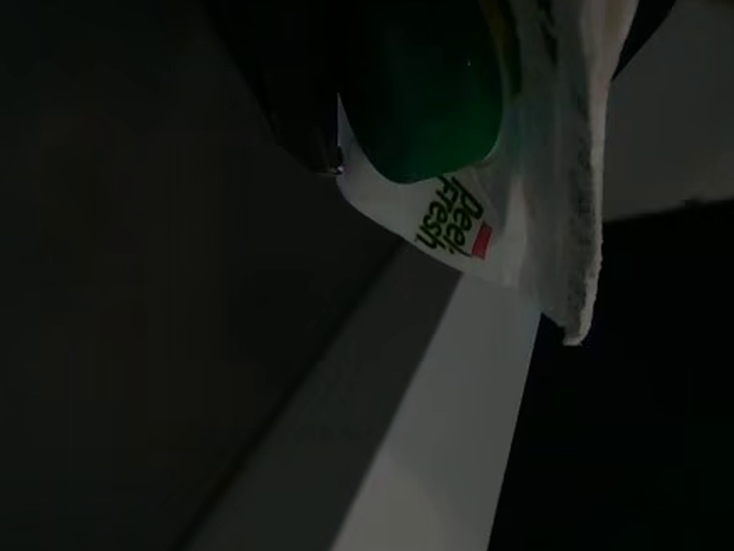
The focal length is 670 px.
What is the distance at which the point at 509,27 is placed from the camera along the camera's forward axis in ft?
0.23

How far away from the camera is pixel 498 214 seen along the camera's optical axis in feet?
0.33

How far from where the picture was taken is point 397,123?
80 mm

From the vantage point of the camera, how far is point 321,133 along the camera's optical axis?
91mm

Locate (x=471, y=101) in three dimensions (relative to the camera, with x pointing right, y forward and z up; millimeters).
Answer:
(12, 76, 20)

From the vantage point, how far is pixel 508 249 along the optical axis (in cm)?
10.6

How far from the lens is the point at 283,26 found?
0.242 feet

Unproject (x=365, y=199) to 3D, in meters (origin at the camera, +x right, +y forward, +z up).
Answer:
(0.000, 0.115, 0.013)

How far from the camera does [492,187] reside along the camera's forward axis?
94 mm

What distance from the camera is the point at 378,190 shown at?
112 mm

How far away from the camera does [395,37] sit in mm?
74
